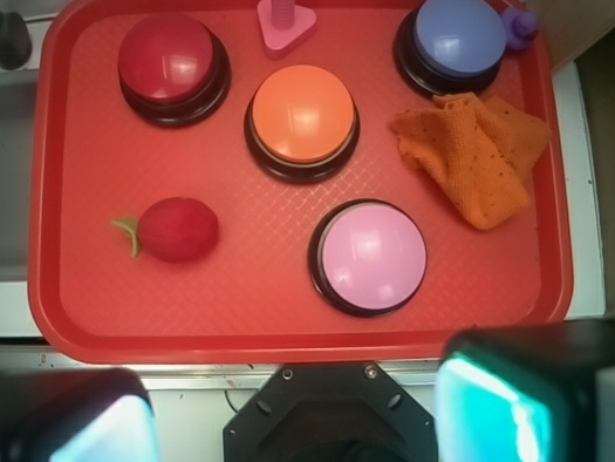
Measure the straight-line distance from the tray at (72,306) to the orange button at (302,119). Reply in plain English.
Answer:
distance from the tray at (72,306) to the orange button at (302,119) is roughly 0.224m
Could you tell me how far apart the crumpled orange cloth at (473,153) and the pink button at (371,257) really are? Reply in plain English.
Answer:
The 3D distance between the crumpled orange cloth at (473,153) and the pink button at (371,257) comes to 0.105m.
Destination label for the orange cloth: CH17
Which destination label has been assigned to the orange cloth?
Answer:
The orange cloth has been assigned the destination label CH17.
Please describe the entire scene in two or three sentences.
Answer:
A red tray with rounded corners holds four domed buttons on black bases, along with a crumpled orange cloth and a red object with a green stem. A pink toy piece and a small purple piece lie near the top edge of the tray. Dark parts of the gripper are visible along the bottom of the image.
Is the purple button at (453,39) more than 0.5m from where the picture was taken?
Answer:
No
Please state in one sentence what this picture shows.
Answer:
The picture shows a view from above of a red tray holding several coloured domed buttons, an orange cloth and a few small objects, with a gripper at the bottom edge.
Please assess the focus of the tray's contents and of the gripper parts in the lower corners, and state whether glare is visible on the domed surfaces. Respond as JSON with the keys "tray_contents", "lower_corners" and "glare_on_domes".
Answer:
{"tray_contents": "fairly clear", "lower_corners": "blurred", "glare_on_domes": true}
